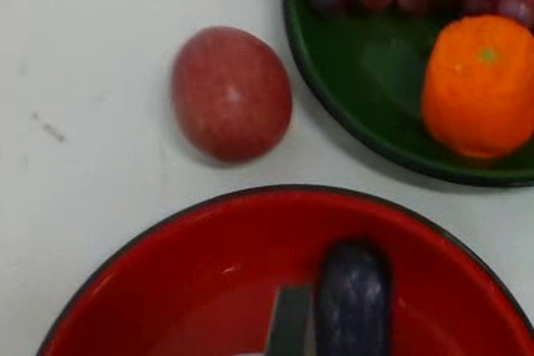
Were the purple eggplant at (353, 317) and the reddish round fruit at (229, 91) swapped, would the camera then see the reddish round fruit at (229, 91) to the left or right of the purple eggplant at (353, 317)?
right
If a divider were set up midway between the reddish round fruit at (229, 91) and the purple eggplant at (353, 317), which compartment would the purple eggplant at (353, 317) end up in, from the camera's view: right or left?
right
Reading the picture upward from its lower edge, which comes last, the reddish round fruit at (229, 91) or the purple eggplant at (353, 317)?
the reddish round fruit
